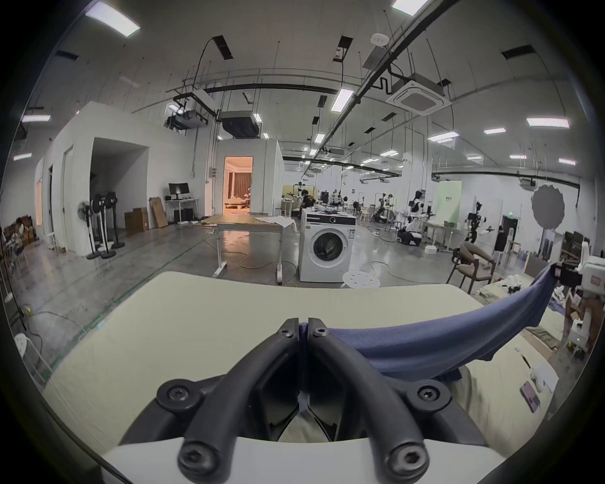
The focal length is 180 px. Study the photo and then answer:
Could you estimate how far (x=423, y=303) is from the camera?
80.1 centimetres

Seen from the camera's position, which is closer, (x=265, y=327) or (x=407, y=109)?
(x=265, y=327)

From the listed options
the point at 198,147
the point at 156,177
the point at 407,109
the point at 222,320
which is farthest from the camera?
the point at 198,147

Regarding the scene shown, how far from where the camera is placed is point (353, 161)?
26.392 ft

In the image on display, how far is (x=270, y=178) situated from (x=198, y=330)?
6.581m

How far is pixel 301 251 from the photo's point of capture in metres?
2.124

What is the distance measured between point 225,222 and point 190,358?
5.030 feet

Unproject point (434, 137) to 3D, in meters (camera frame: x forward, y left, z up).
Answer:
(3.912, -4.089, 3.261)

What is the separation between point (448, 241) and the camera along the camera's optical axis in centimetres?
445.2

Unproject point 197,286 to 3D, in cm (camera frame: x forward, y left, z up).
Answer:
(80.3, 54.6, -22.7)

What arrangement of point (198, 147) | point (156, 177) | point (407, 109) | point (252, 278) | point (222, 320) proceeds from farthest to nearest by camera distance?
1. point (198, 147)
2. point (156, 177)
3. point (407, 109)
4. point (252, 278)
5. point (222, 320)

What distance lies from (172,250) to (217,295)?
276.1 centimetres

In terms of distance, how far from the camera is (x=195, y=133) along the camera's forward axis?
4.883 m

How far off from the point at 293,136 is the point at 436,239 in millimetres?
7948

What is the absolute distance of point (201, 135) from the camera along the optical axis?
497.1cm

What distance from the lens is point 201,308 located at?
650mm

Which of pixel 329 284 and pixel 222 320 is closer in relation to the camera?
pixel 222 320

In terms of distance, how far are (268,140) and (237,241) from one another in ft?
15.042

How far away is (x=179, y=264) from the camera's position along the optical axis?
220.6 cm

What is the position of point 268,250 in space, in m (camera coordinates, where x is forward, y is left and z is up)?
(3.211, 0.627, -0.151)

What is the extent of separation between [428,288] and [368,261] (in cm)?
215.3

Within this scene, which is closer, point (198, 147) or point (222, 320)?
point (222, 320)

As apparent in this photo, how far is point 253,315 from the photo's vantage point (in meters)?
0.670
